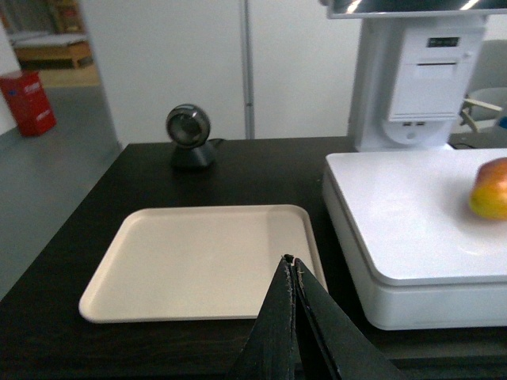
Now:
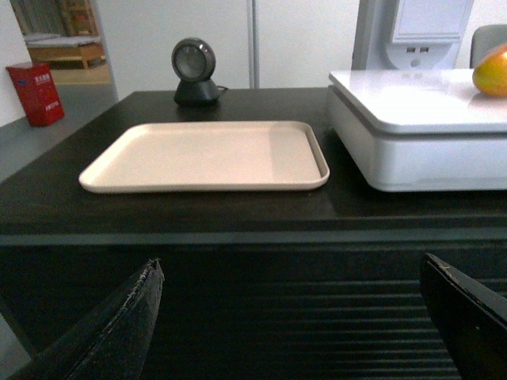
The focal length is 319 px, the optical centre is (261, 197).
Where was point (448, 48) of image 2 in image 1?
[444, 123]
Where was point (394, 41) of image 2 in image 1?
[390, 120]
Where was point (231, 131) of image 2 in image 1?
[229, 217]
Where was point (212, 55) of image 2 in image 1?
[206, 120]
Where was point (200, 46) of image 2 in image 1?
[194, 114]
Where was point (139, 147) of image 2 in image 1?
[138, 245]
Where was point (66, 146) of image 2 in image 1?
[64, 240]
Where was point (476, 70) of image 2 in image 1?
[472, 198]
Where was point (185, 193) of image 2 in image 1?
[186, 323]
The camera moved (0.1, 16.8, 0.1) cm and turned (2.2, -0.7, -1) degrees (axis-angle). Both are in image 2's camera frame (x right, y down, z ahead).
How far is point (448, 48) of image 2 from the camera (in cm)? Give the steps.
In image 1: (444, 123)
Lens distortion: small
With the camera's turn undone = (444, 123) rotated by (-2.2, 0.7, 1) degrees = (449, 139)
Disparity in y = 139 - 48 = 91 px
Pixels from centre = 139 - 197 = -58 px
Depth = (focal length · move down - pixels from centre · move ahead) / disparity = (319 · 16.8 - (-58) · 0.1) / 91 = (5359.2 - (-5.8)) / 91 = 5365 / 91 = 59.0 cm
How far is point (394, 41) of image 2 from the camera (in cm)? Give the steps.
In image 1: (390, 120)
Lens distortion: small
With the camera's turn undone = (390, 120) rotated by (-2.2, 0.7, 1) degrees = (395, 135)
Disparity in y = 135 - 41 = 94 px
Pixels from centre = 135 - 197 = -62 px
Depth = (focal length · move down - pixels from centre · move ahead) / disparity = (319 · 16.8 - (-62) · 0.1) / 94 = (5359.2 - (-6.2)) / 94 = 5365.4 / 94 = 57.1 cm
